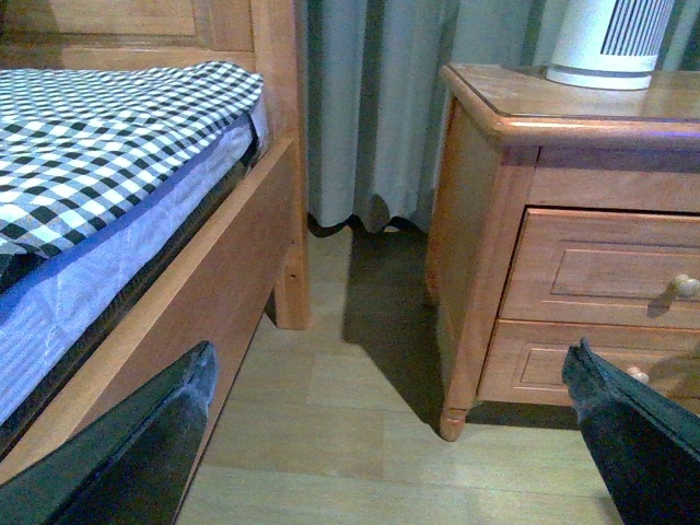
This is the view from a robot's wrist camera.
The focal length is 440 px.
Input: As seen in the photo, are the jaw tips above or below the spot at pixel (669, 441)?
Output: Above.
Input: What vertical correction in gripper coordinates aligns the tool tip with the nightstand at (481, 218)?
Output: Down by 121 mm.
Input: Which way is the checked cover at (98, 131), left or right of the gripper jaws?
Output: Left.
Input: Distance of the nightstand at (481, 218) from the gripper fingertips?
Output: 407 mm.
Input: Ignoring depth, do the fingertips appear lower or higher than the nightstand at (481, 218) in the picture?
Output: Lower.
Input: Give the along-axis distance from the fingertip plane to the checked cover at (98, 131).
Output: 277 mm.
